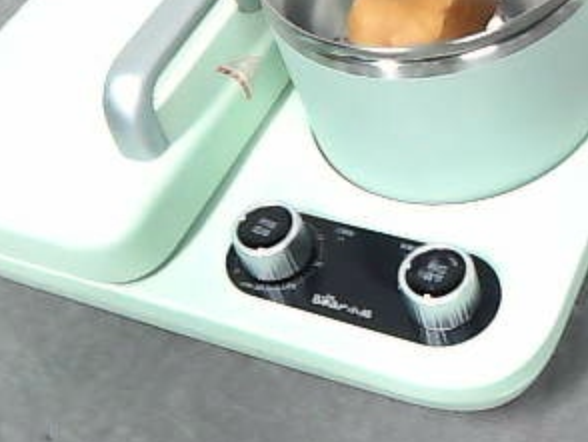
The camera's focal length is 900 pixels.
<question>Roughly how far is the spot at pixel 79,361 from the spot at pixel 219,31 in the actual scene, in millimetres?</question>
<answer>about 188 mm</answer>
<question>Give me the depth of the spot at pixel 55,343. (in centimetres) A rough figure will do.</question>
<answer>about 51 cm</answer>
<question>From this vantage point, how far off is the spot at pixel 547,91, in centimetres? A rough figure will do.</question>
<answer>about 38 cm</answer>
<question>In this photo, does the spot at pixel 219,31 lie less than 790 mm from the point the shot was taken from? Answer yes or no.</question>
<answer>yes</answer>
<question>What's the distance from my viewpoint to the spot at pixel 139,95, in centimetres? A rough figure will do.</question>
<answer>about 43 cm</answer>
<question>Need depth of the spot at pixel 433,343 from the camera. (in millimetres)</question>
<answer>about 376 mm</answer>
